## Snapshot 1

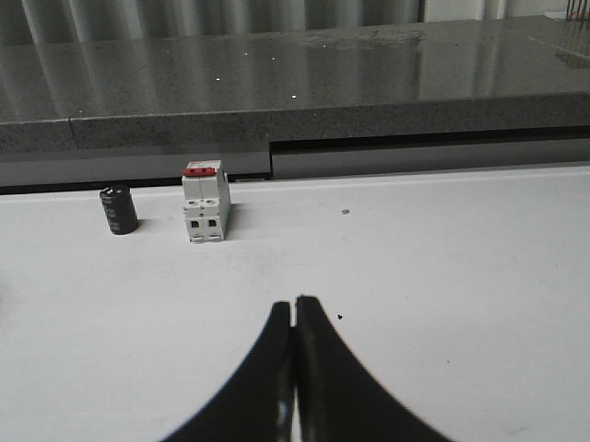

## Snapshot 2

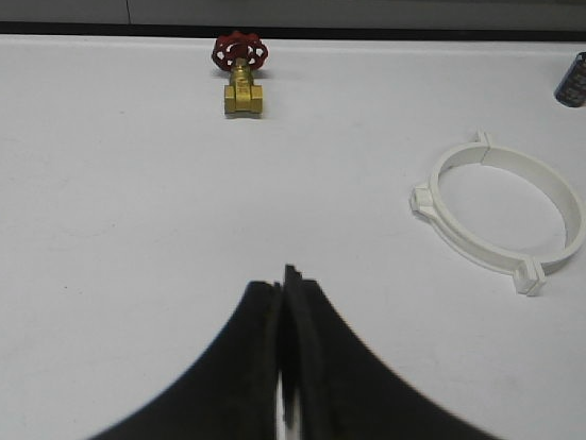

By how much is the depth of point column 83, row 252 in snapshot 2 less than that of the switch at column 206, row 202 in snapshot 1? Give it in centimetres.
8.5 cm
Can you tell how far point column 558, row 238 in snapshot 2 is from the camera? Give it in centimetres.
~41.5 cm
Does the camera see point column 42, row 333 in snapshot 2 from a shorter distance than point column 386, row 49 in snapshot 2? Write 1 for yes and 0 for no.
1
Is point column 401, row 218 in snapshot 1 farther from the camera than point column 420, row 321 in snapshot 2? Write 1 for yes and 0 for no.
1
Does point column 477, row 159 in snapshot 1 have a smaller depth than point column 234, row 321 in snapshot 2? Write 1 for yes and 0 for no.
0
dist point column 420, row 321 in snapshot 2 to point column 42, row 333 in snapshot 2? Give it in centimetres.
~24.5 cm
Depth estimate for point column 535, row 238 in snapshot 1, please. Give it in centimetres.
~43.9 cm
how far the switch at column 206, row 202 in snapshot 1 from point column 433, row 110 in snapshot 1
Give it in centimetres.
~27.8 cm
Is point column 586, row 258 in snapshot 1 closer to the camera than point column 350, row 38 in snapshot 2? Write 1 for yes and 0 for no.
1
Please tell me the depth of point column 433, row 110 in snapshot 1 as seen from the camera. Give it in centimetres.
~52.1 cm
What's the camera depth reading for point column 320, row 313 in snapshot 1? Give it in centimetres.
~10.2 cm
